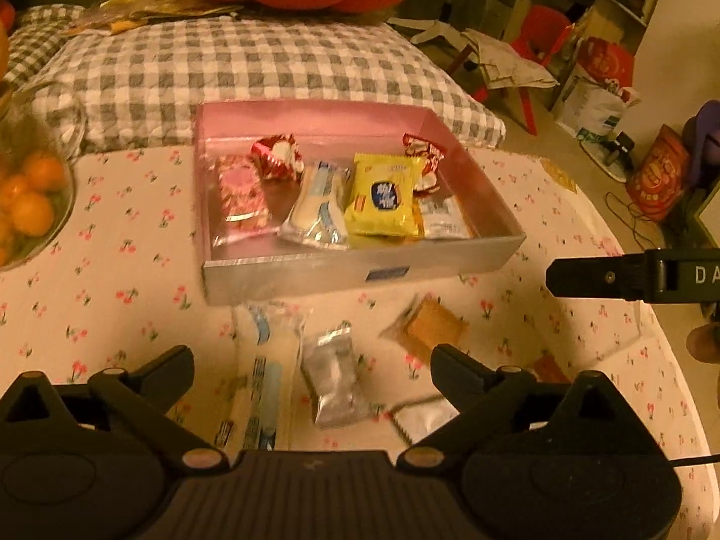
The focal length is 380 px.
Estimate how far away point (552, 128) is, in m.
1.331
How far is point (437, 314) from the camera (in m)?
0.244
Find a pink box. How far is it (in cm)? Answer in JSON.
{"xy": [263, 266], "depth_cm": 22.7}
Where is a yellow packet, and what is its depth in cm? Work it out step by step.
Pixel: (381, 203)
Edge pixels: (352, 192), (413, 198)
Size in pixels = sqrt((413 - 352)^2 + (198 - 192)^2) = 61 px
Physical size: about 5.0 cm
Depth = focal length * physical size / size in pixels = 380 * 5.0 / 61 = 31.1 cm
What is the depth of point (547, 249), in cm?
33.9
